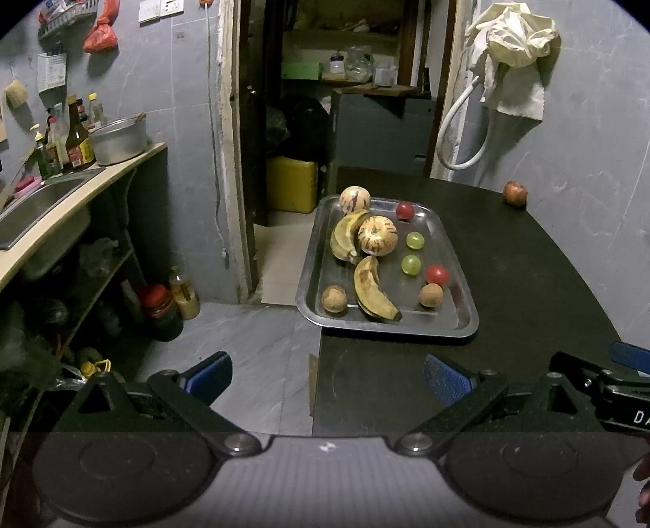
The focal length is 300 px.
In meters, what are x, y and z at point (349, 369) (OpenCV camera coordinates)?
(0.018, 0.084, 0.272)

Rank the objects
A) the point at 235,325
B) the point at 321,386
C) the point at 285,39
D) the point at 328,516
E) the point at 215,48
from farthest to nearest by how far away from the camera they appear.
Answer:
1. the point at 285,39
2. the point at 235,325
3. the point at 215,48
4. the point at 321,386
5. the point at 328,516

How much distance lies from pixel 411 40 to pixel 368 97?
96.9cm

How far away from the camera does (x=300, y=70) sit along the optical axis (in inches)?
64.19

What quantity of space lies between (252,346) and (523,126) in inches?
47.79

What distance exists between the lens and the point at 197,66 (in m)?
0.704

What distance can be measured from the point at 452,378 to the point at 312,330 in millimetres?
1181

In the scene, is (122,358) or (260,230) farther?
(260,230)

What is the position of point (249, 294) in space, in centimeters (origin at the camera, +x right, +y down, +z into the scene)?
(-36.6, 6.7, 134.6)

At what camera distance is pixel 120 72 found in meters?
0.668

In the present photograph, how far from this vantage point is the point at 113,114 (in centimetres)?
76.2

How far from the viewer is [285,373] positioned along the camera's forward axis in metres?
1.099

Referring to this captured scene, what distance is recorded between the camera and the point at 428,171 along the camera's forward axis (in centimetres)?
100.5

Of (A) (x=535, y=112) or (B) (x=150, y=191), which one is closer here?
(A) (x=535, y=112)

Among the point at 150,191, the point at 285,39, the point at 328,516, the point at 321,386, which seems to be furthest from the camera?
the point at 285,39

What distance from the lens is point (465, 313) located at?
324mm

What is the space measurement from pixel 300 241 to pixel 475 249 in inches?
54.06

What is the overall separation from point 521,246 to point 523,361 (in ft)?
0.929

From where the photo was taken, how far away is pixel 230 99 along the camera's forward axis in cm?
80.9

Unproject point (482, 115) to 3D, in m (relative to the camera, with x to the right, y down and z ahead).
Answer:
(0.483, -0.518, 0.763)

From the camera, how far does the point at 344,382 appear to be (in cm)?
26.1

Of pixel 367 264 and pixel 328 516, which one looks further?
pixel 367 264

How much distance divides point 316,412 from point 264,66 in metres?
1.631
